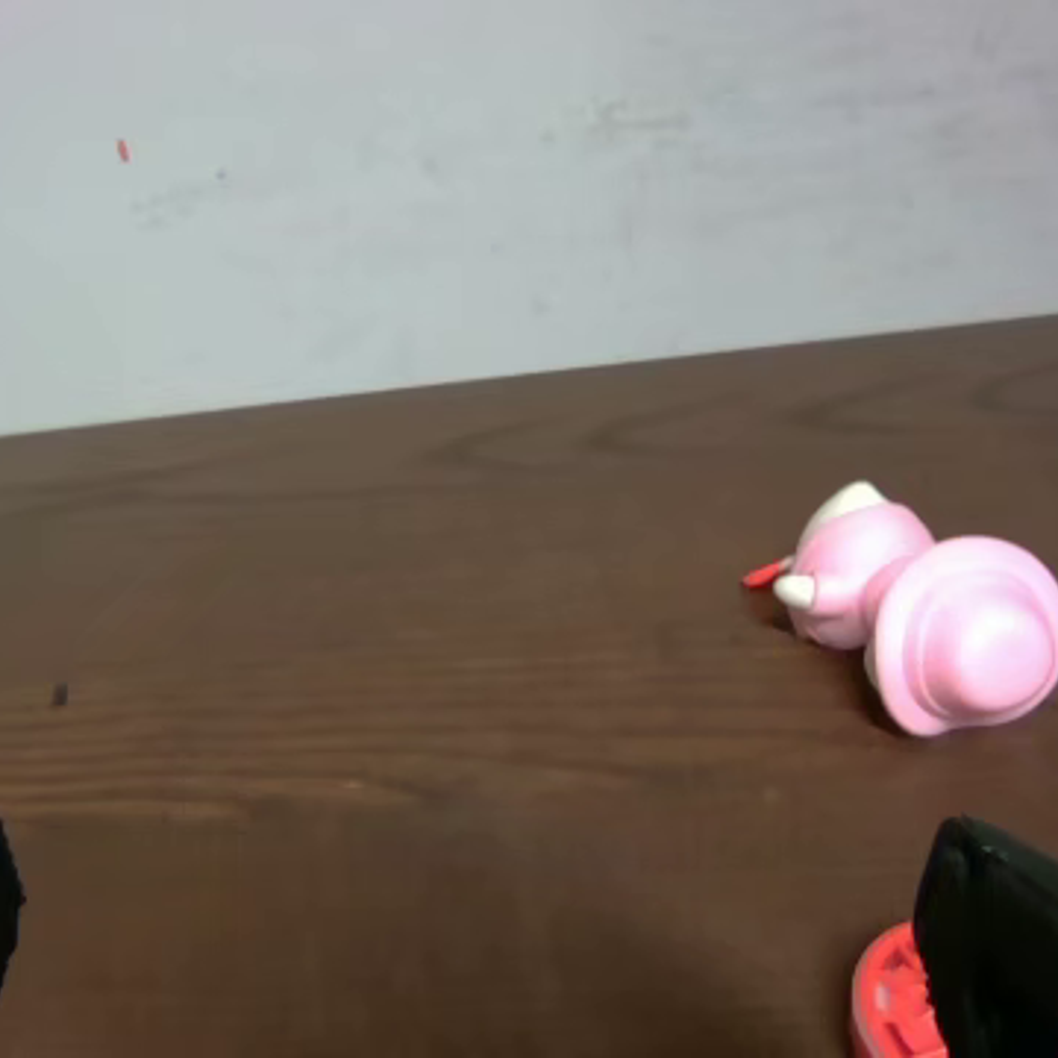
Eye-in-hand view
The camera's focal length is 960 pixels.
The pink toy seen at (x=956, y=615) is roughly six centimetres across.
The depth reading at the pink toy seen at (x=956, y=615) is twenty-nine centimetres.
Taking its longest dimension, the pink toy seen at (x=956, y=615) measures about ten centimetres.
